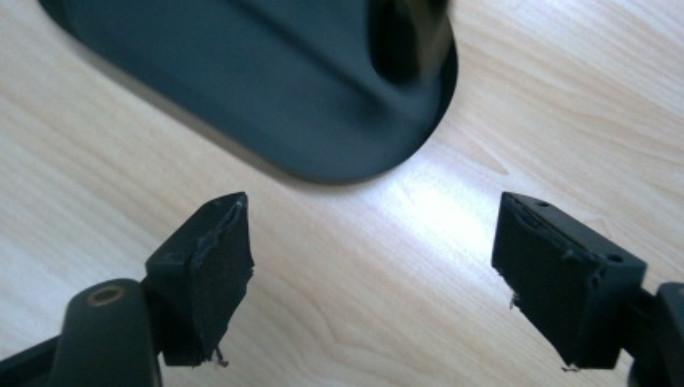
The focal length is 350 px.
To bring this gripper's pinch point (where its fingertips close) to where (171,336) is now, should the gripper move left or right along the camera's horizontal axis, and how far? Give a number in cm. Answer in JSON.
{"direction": "left", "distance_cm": 4.1}

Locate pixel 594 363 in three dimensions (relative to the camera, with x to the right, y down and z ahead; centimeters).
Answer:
(4.9, 3.3, 6.8)

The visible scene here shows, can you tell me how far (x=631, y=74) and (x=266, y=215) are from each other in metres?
0.287

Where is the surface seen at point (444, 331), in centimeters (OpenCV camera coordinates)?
(6.9, 9.2, 23.3)

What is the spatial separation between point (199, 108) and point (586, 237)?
0.239 metres

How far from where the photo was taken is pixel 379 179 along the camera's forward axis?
0.798 ft

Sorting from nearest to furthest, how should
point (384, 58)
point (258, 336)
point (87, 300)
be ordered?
point (87, 300)
point (258, 336)
point (384, 58)

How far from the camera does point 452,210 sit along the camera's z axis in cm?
24.3

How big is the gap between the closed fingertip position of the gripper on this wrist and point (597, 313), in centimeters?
6.4

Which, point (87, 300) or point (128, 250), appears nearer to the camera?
point (87, 300)

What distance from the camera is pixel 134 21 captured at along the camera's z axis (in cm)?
25.0

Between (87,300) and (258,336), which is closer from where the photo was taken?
(87,300)

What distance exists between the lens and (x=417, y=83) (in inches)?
9.83

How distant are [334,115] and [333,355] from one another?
0.162 metres

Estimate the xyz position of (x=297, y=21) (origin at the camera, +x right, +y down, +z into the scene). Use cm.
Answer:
(-3.2, -12.4, 25.3)

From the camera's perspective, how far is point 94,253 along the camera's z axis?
0.758 ft

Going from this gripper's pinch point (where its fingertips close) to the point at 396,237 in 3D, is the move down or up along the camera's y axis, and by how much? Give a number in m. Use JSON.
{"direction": "down", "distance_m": 0.024}

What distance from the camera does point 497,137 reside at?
9.84 inches

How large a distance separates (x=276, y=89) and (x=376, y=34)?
81 millimetres

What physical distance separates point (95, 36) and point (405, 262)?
0.886 ft

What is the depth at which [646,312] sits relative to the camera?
0.062 m

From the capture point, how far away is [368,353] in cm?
23.0

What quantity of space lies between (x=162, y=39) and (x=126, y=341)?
0.256 metres

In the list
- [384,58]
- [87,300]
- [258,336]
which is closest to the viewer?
[87,300]

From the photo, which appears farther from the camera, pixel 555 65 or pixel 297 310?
pixel 555 65

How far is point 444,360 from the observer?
0.231 m

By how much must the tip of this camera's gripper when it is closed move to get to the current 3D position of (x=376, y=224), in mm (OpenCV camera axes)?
(15, 15, 127)
